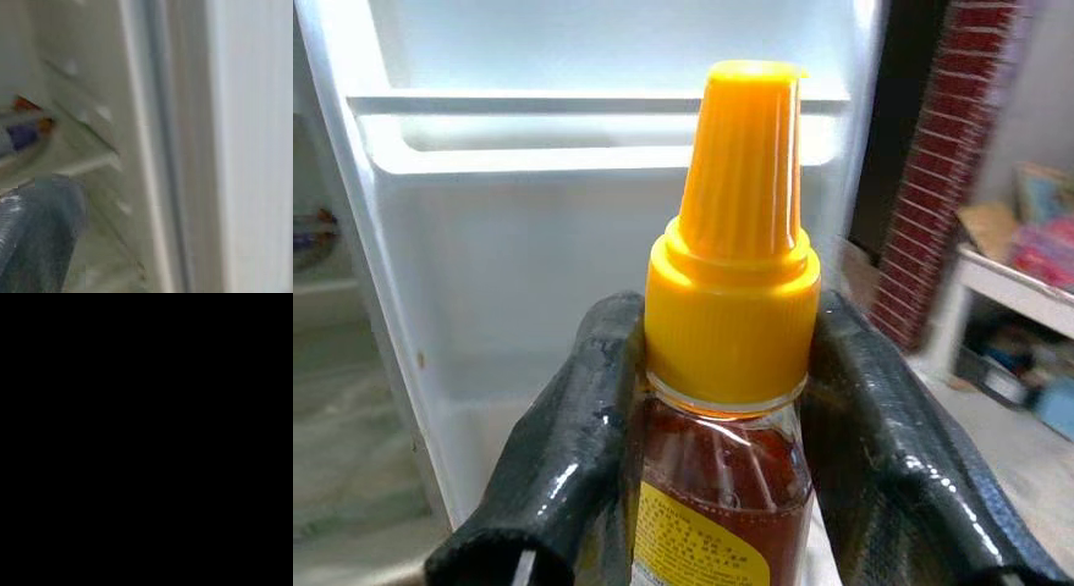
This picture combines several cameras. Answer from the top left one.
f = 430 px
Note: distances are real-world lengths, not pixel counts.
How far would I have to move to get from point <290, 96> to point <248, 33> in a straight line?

About 47 mm

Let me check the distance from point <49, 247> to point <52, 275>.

About 6 mm

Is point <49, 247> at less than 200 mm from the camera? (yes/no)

Yes

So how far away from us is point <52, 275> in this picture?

About 82 mm

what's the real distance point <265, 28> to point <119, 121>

About 205 mm

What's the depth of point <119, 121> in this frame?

About 424 mm

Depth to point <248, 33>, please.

About 256 mm

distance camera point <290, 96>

About 263 mm

